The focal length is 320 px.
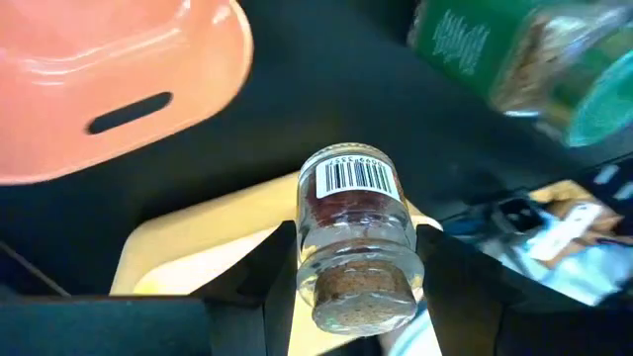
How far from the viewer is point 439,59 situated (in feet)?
0.544

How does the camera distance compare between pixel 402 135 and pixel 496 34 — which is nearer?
pixel 496 34

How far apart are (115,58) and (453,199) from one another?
0.321 m

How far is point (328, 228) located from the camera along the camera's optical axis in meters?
0.087

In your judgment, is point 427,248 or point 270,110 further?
point 270,110

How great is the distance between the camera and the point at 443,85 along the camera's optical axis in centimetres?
22.9

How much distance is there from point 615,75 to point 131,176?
0.231m

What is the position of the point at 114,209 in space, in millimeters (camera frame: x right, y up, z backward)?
(-131, -17, -202)

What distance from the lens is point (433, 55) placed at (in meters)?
0.170

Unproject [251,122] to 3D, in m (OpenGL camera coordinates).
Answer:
(-0.041, 0.036, -0.196)

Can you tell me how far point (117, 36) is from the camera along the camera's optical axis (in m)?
0.139

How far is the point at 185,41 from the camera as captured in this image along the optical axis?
5.65 inches

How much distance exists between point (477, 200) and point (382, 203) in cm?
31.7

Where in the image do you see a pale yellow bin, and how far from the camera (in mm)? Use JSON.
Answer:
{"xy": [199, 248], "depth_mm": 168}

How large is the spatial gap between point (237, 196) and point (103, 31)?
11.0 cm

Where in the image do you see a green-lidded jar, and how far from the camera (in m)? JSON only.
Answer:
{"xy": [534, 59], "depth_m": 0.119}

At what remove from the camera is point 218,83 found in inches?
4.56

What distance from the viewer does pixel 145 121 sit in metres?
0.117

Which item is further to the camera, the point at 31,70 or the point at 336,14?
the point at 336,14
